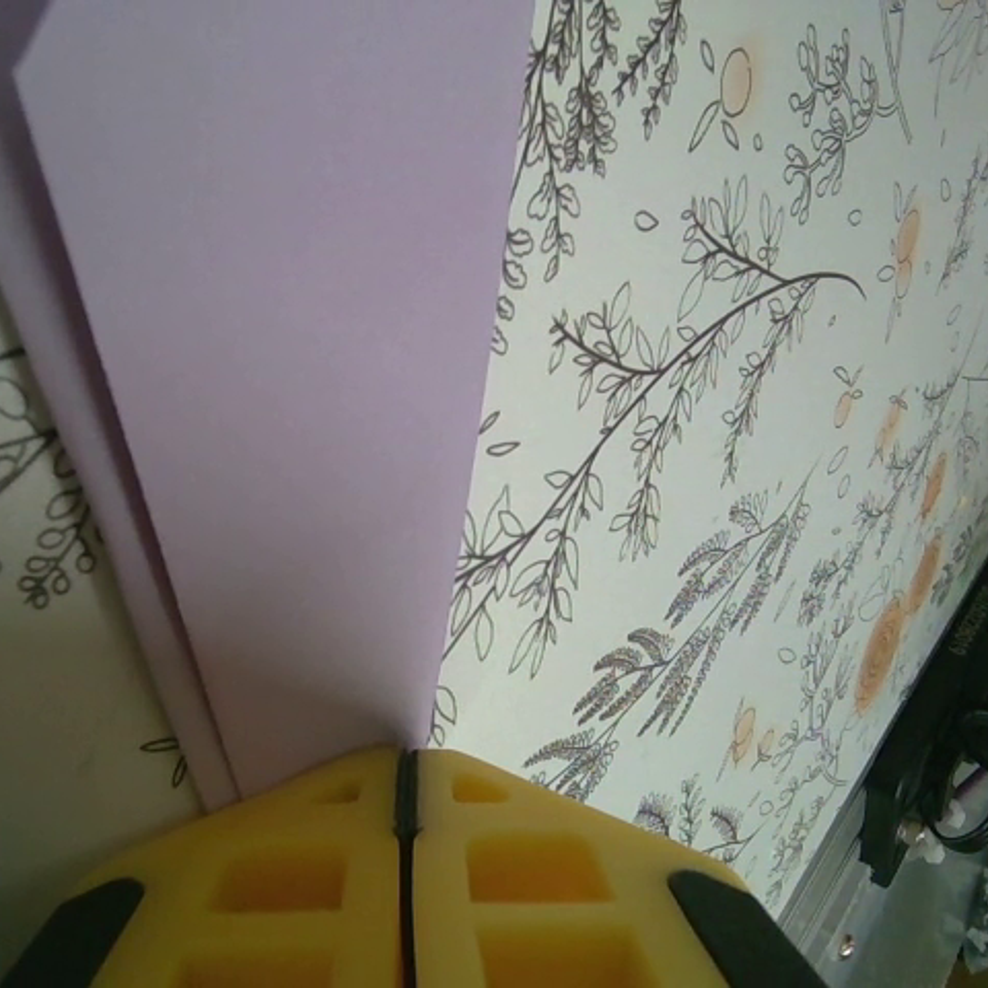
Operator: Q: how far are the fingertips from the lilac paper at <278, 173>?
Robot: 0.068 m.
